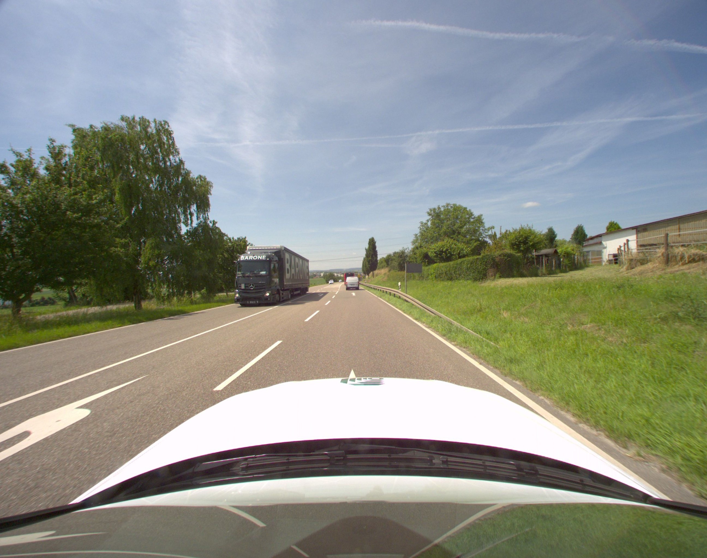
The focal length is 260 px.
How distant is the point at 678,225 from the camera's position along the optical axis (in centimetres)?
3833

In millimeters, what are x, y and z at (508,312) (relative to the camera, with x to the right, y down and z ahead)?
(4553, 1063, 8020)

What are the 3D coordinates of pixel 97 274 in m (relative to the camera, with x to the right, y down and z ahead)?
(-12.71, -0.15, 12.90)

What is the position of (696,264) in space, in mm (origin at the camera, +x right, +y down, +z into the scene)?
(12080, -438, 9454)

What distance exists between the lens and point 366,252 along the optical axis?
227 feet

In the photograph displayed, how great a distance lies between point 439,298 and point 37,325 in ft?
53.5

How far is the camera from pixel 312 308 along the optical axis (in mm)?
14284

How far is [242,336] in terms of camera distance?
738cm

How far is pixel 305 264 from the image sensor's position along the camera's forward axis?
1175 inches

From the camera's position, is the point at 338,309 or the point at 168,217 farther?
the point at 168,217

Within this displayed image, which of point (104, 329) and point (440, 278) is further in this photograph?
point (440, 278)

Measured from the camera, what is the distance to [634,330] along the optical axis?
4.51 meters

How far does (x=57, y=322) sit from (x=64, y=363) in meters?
6.99

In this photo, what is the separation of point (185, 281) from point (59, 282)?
29.2ft

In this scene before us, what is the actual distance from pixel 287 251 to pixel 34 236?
12190 mm

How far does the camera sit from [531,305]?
303 inches

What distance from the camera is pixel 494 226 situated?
41.9m

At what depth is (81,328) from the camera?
8742mm

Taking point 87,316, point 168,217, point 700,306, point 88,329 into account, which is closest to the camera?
point 700,306

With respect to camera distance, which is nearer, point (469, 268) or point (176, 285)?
point (469, 268)

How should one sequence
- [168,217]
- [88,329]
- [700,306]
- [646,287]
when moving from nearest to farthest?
[700,306]
[646,287]
[88,329]
[168,217]

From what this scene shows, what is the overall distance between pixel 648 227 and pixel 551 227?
602 inches

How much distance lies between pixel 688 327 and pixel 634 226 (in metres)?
52.5
